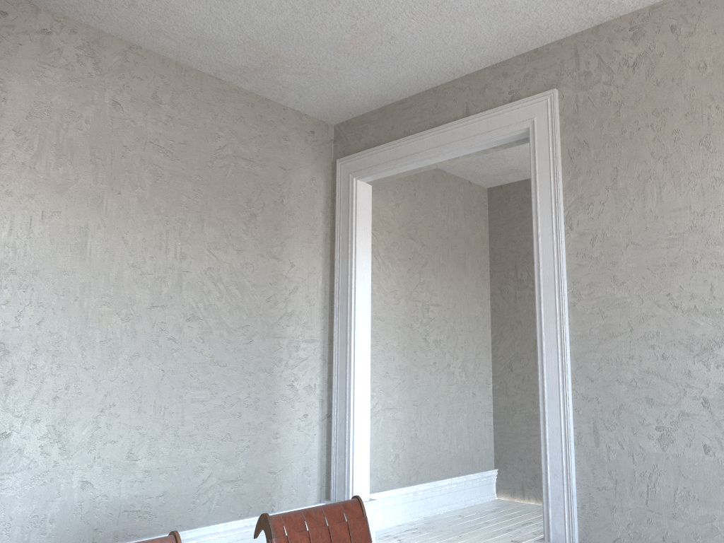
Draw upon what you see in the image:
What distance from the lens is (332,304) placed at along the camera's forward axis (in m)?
4.98

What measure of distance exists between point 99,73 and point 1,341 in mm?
1669

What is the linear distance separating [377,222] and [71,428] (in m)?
2.95

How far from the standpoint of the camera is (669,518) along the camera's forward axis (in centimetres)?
314

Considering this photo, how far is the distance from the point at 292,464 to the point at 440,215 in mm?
2866

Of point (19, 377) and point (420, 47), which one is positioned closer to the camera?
point (19, 377)

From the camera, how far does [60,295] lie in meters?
3.47

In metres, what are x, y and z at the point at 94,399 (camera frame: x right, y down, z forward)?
(-1.67, 0.72, 3.55)

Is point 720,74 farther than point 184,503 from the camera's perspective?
No

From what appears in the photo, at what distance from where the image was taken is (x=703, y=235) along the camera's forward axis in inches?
126

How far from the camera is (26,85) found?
346cm

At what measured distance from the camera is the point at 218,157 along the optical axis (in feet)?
14.3

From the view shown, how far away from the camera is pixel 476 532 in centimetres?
499

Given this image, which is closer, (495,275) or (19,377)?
(19,377)

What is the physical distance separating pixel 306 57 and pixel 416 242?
2.26m

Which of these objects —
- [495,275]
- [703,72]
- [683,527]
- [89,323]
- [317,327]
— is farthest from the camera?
[495,275]

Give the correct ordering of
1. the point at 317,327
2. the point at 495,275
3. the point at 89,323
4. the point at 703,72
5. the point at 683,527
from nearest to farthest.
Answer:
the point at 683,527 < the point at 703,72 < the point at 89,323 < the point at 317,327 < the point at 495,275

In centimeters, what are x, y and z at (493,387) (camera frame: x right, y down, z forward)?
(110, 122, 661)

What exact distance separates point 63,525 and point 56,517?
58 millimetres

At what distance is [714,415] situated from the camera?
3063mm

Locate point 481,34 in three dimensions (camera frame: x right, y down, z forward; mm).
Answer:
(572, -1459, 3862)

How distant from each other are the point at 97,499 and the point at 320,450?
5.51 ft

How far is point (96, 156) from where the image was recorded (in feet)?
12.2
